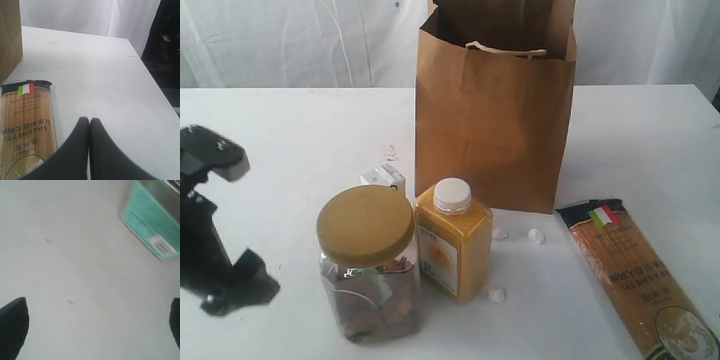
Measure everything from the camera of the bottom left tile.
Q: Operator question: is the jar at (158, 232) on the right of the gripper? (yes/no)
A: Yes
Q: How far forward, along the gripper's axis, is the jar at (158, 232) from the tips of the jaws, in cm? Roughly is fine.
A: Around 7cm
